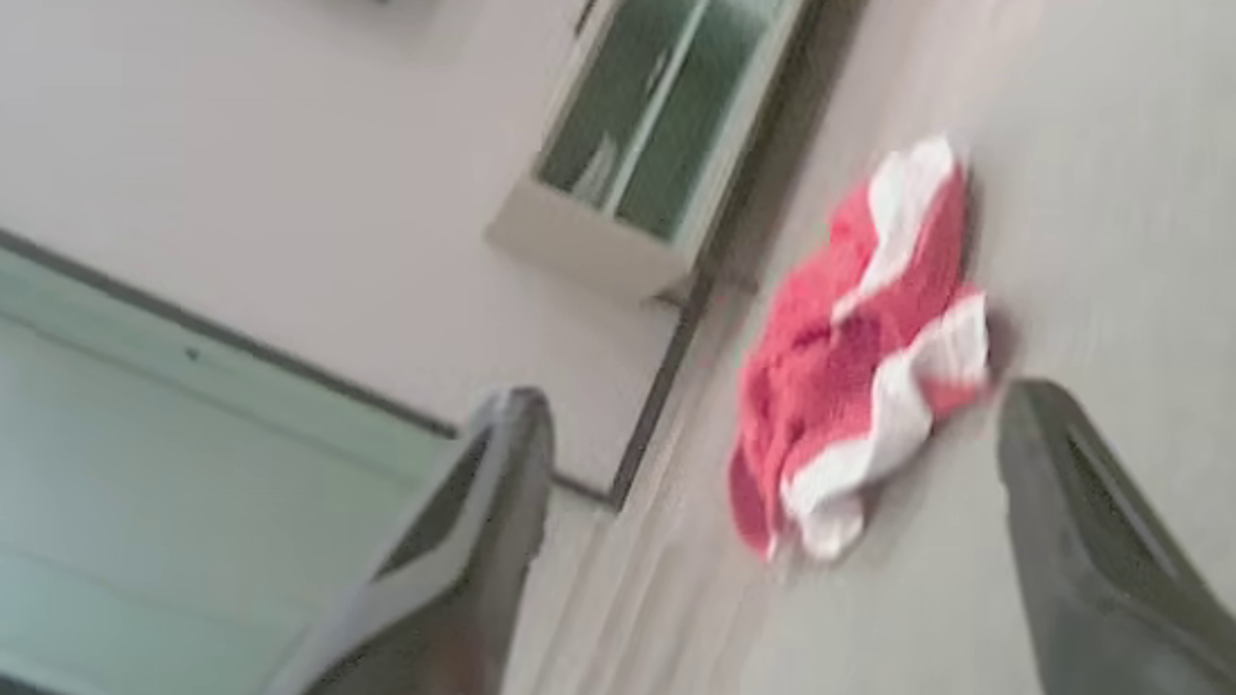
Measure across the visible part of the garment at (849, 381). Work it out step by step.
Actual size ≈ 18.7 cm
Edges: (738, 531), (964, 227)
Size in pixels = √((964 - 738)² + (531 - 227)²) = 379 px
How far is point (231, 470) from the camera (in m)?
2.908
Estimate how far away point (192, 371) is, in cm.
272.8
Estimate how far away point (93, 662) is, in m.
2.760
